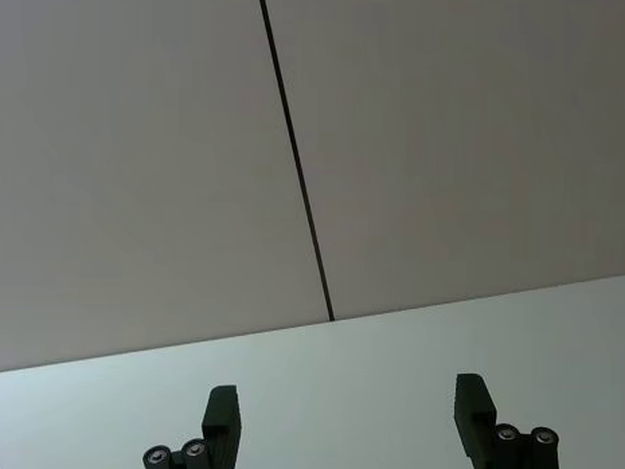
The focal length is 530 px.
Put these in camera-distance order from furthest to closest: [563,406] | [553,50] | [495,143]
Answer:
[495,143], [553,50], [563,406]

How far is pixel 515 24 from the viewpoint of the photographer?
381 millimetres

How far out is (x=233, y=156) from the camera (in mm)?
443

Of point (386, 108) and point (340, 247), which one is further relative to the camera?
point (340, 247)

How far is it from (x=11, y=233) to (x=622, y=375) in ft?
1.680

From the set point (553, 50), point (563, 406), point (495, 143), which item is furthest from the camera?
point (495, 143)

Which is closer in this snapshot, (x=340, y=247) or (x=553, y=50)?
(x=553, y=50)

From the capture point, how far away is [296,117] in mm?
424

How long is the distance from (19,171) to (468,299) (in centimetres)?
41.4

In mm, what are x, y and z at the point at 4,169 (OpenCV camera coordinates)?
(-258, -54, 453)

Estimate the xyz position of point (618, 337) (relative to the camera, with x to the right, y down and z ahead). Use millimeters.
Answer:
(242, 82, 405)

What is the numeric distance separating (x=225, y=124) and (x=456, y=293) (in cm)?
26.2

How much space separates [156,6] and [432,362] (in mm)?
345

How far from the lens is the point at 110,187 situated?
458 mm

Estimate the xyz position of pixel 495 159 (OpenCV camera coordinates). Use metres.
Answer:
(0.153, -0.063, 0.435)

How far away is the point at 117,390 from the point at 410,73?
1.213 ft

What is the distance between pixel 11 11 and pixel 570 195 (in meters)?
0.466

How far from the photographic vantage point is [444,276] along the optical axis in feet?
1.619

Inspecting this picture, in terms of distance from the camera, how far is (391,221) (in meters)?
0.467

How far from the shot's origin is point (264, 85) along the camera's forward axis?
0.414 m

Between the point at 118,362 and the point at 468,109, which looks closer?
the point at 468,109

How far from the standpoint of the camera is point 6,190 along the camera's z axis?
460 mm

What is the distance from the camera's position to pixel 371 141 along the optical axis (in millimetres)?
432
